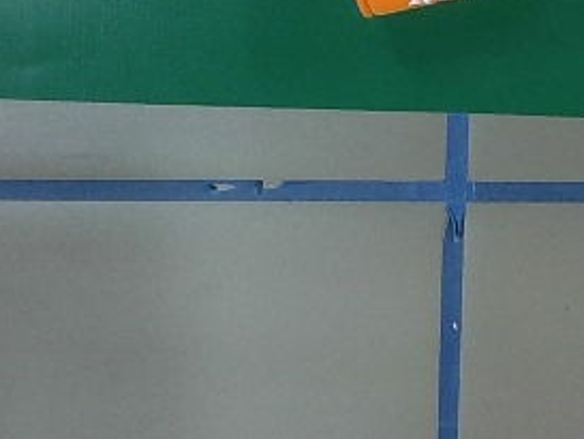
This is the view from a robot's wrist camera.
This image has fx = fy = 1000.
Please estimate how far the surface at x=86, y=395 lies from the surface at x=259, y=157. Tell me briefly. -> Roughly 15.1 cm.
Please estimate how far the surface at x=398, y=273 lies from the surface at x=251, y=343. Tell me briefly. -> Roughly 8.0 cm.
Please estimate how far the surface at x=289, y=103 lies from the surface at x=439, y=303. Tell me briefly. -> Roughly 15.2 cm.
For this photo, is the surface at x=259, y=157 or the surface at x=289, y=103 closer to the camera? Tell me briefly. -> The surface at x=289, y=103, it seems.
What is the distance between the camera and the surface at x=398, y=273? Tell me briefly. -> 46.6 cm from the camera.
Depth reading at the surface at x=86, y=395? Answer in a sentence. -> That's 51.1 cm.
